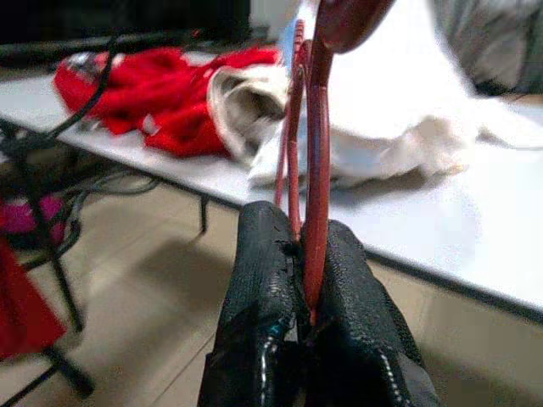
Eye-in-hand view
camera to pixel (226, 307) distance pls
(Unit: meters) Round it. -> Approx. 0.06 m
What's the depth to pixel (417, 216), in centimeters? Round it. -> Approx. 34 cm
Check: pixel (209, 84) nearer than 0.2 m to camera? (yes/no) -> No
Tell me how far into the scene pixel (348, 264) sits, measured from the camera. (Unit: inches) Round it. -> Approx. 3 in
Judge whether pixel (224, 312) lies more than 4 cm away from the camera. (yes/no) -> Yes
